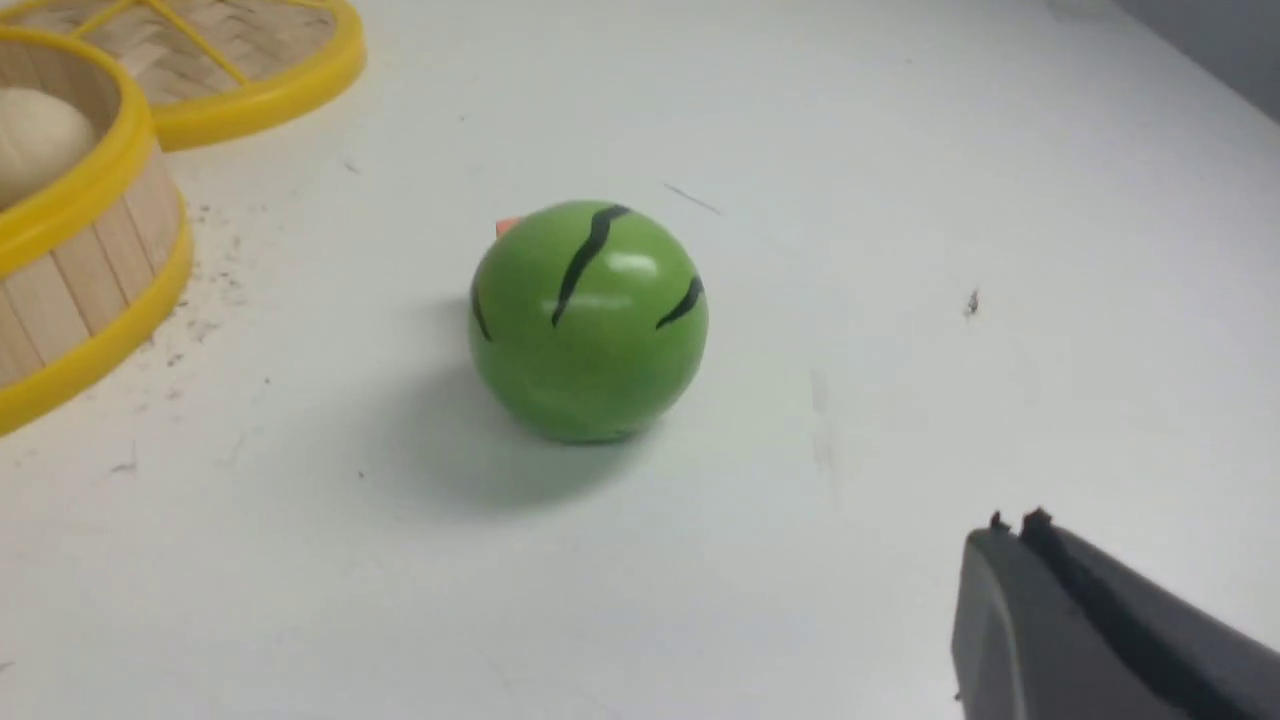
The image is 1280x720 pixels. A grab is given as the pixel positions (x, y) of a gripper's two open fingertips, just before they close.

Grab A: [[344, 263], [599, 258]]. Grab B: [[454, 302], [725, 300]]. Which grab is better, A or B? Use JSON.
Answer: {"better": "B", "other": "slips"}

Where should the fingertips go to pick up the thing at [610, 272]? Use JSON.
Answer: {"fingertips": [[454, 310], [714, 343]]}

